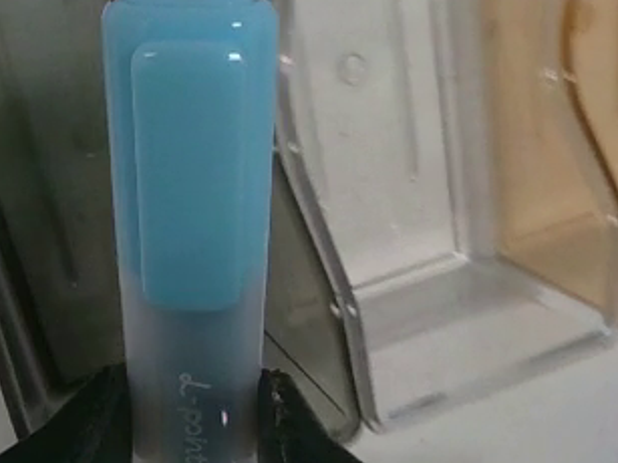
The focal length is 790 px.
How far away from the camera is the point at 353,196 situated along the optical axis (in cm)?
25.7

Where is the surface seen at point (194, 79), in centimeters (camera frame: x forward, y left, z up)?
(10.4, 1.5, 2.0)

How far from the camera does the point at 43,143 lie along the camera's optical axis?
211 mm

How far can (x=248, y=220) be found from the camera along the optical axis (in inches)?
4.57

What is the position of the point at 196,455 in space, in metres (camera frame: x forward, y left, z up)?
(0.134, 0.020, -0.039)

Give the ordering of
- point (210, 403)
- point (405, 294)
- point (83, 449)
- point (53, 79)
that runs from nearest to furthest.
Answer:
point (83, 449), point (210, 403), point (53, 79), point (405, 294)

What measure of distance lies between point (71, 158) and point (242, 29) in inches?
4.91

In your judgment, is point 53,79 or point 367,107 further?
point 367,107

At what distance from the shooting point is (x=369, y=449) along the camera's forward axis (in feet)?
0.940

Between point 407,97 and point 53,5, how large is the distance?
4.36 inches

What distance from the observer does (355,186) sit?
0.839 ft

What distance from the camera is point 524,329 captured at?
300 millimetres

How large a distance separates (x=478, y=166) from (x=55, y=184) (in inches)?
5.46

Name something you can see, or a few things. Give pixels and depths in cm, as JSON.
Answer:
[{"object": "light blue stick", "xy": [194, 111], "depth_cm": 10.6}]

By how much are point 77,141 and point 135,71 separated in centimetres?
11.9

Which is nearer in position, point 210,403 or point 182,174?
point 182,174

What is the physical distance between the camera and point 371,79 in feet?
0.815

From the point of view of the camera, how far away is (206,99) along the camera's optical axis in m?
0.105
